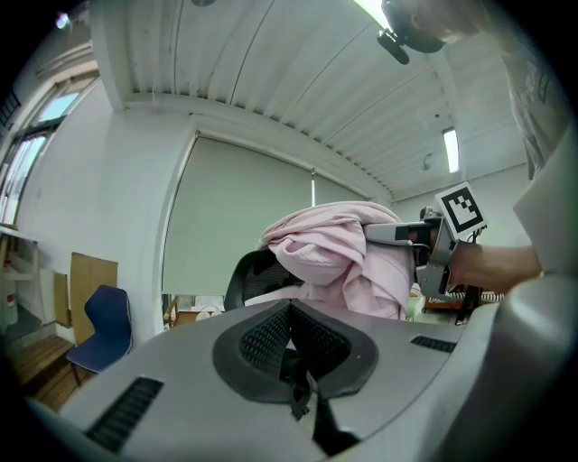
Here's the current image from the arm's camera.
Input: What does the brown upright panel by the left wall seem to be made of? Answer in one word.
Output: Cardboard
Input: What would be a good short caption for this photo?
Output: Gripper lifting bundled pink fabric
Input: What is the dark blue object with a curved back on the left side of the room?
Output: It is a chair.
Input: Estimate the camera's range to the garment located at (339, 257). (in cm) Round it. Write numbers in words.
Output: Sixteen centimetres.
